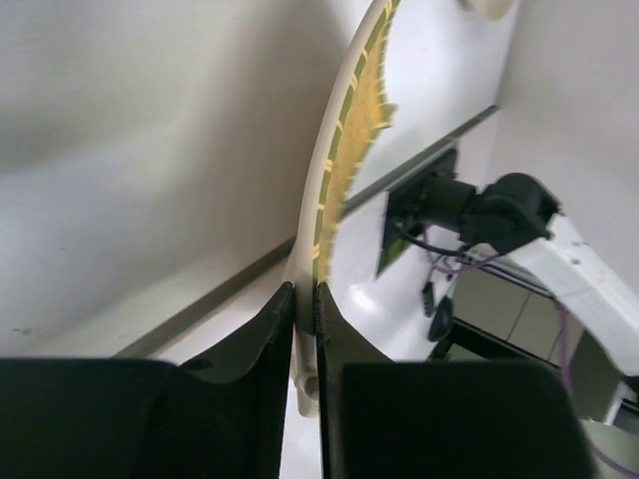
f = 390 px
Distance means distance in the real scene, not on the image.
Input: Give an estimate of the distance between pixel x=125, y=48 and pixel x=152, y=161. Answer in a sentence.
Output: The actual distance between pixel x=125, y=48 and pixel x=152, y=161 is close to 2.1 inches.
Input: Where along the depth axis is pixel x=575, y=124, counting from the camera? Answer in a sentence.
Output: From where the picture was taken, pixel x=575, y=124 is about 24.3 inches away.
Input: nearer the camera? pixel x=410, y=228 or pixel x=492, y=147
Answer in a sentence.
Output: From the camera's viewpoint, the closer of pixel x=410, y=228 and pixel x=492, y=147 is pixel x=410, y=228.
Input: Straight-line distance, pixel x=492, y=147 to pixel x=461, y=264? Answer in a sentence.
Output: Measured in 3D, the distance from pixel x=492, y=147 to pixel x=461, y=264 is 9.3 inches.
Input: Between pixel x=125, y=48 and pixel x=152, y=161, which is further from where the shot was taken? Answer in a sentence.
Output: Out of pixel x=152, y=161 and pixel x=125, y=48, the one further from the camera is pixel x=152, y=161.
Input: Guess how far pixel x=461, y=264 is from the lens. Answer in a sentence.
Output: From the viewpoint of this photo, pixel x=461, y=264 is 31.3 inches away.
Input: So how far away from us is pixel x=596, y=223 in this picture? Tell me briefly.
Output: The distance between the lens and pixel x=596, y=223 is 26.1 inches.
